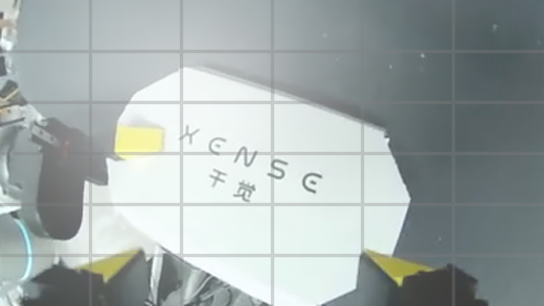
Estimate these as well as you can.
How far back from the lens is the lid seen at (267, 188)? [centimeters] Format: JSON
{"answer_cm": 22.6}
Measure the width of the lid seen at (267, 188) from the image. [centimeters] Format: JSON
{"answer_cm": 16.1}
